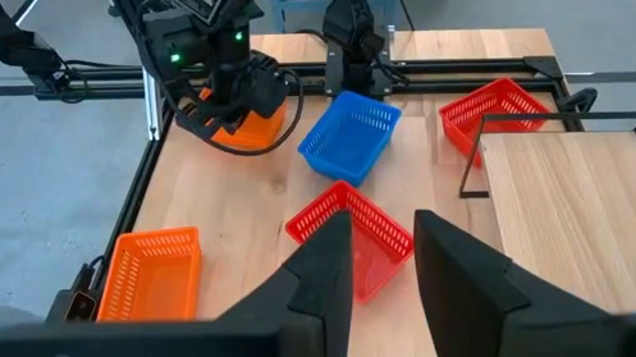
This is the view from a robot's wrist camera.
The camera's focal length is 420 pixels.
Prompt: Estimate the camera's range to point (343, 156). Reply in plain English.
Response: That's 69.9 cm.

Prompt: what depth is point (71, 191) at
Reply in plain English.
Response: The camera is 176.0 cm from point (71, 191).

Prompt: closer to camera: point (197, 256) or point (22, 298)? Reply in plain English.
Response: Looks like point (197, 256).

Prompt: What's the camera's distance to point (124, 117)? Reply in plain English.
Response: Roughly 197.7 cm from the viewpoint.

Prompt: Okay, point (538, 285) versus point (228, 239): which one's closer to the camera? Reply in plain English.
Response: It's point (538, 285).

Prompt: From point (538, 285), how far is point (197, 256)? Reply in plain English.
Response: Best guess: 57.9 cm.

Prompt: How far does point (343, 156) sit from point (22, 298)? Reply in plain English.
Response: My estimate is 142.2 cm.

